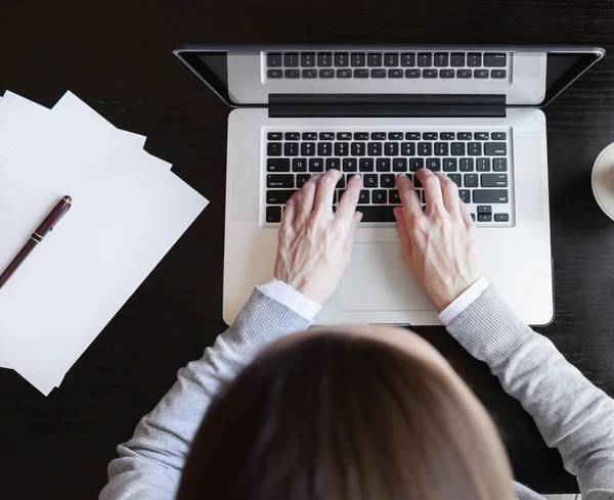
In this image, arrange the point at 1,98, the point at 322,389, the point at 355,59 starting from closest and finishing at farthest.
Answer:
the point at 322,389
the point at 355,59
the point at 1,98

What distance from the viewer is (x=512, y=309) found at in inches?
26.6

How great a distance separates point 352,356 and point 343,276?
0.30 meters

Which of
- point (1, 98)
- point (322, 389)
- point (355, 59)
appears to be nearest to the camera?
point (322, 389)

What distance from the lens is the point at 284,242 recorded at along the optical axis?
70 centimetres

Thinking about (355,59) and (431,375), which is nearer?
(431,375)

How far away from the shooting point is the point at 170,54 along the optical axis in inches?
29.6

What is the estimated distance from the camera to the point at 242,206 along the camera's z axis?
72 cm

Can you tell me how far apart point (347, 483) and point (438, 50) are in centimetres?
44

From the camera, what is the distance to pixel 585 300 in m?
0.69

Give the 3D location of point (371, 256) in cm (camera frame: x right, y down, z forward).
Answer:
(8, 1, 71)

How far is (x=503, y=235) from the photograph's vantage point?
70 cm

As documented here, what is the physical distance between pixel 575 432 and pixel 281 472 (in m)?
0.42

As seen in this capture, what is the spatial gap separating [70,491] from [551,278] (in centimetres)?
66

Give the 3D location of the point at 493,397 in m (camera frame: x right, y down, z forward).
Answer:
(0.23, 0.18, 0.68)

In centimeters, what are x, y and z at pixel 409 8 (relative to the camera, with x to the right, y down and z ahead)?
(14, -32, 73)

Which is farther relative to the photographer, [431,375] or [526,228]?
[526,228]

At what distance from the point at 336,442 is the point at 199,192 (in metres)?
0.45

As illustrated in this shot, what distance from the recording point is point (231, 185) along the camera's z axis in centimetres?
73

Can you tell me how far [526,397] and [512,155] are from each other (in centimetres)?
30

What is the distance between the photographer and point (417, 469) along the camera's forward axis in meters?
0.36

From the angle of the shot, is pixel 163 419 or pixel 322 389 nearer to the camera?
pixel 322 389

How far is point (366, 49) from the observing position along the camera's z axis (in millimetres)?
583
